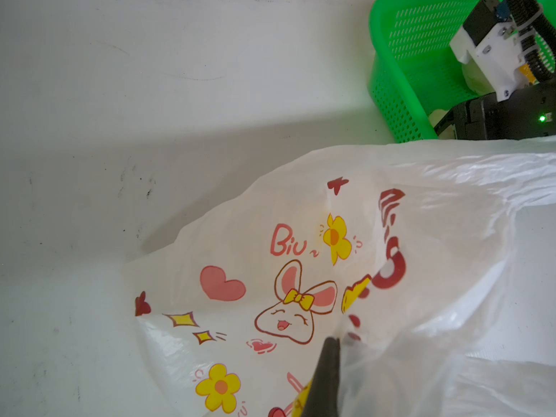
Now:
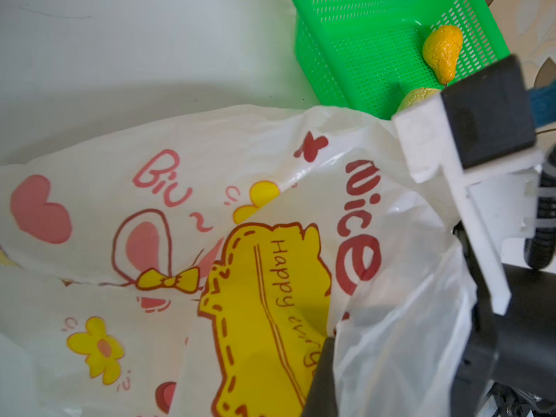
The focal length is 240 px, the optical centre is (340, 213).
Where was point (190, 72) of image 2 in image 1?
[285, 112]
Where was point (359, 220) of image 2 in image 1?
moved
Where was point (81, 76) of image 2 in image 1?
[213, 121]
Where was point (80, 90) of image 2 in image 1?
[212, 131]
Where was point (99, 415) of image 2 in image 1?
hidden
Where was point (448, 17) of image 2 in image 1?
hidden
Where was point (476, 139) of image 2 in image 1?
moved
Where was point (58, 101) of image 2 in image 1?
[198, 140]
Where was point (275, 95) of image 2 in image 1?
[351, 127]
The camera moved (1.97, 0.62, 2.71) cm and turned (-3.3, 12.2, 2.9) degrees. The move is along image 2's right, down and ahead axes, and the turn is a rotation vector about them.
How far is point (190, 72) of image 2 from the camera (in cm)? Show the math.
In image 1: (285, 112)
Lens distortion: small, but non-square pixels can throw off triangulation
Estimated depth ~ 26.4 cm
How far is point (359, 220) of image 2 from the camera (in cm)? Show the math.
In image 1: it moved, so can't triangulate
Estimated depth ~ 12.4 cm
